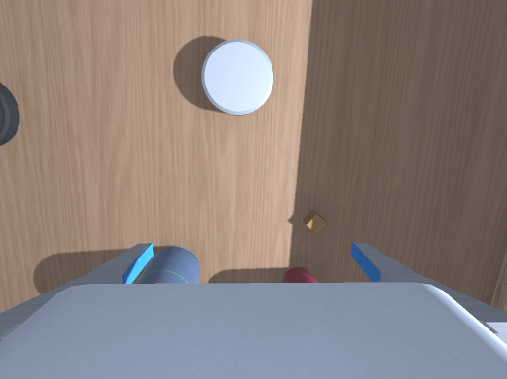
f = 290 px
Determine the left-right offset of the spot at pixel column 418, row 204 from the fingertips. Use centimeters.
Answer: right 24.6 cm
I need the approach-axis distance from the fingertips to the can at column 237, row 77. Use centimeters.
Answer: about 22.6 cm
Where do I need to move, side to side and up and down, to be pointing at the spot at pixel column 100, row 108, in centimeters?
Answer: left 19.5 cm; up 8.3 cm
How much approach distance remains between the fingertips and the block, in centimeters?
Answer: about 24.8 cm
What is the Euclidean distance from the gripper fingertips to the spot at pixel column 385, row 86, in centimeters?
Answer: about 34.2 cm
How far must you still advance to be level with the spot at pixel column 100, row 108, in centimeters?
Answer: about 25.4 cm
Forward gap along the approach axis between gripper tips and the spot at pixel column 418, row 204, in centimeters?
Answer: about 27.7 cm
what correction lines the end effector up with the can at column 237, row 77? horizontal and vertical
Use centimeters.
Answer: left 1.7 cm; up 11.6 cm
